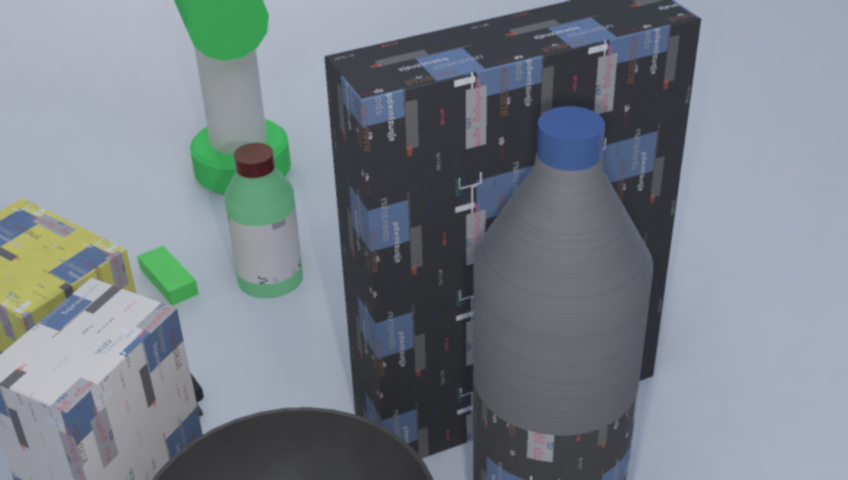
- What distance separates the block at [168, 275] from the camera (cm)? No need to be exact. Return JSON.
- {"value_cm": 91}
- depth from camera for the bottle at [263, 225]
(Unit: cm) No need to be exact. Return JSON.
- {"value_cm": 86}
- Estimate the distance from the camera to the box at [462, 161]. (Unit: cm) No need to be exact. Return JSON.
- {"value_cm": 63}
- what depth is the spot at [49, 241] at
(Unit: cm) No need to be exact. Return JSON.
- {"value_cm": 81}
